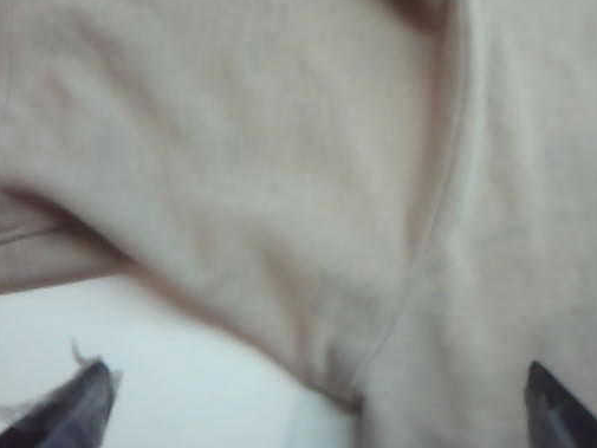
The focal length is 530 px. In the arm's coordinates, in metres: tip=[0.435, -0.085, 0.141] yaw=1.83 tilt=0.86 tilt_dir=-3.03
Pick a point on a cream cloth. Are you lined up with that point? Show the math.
Cream cloth: at (239, 117)
Going straight down, the gripper lands at: (287, 366)
Gap right in the picture ≈ -0.026 m
Gap up in the picture ≈ 0.092 m
Picture right, in the arm's axes = (cos(yaw), sin(yaw)) = (cos(1.83), sin(1.83)) = (-0.256, 0.967)
Picture up, in the arm's axes = (-sin(yaw), cos(yaw)) = (-0.967, -0.256)
Move = gap right · picture right + gap up · picture up = -0.026 · (-0.256, 0.967) + 0.092 · (-0.967, -0.256) = (-0.082, -0.049) m
New position = tip + move = (0.435, -0.085) + (-0.082, -0.049) = (0.353, -0.134) m
Distance to move = √((-0.082)² + (-0.049)²) = 0.096 m
Lined up (within 0.02 m)? 0.096 ≥ 0.02, so no
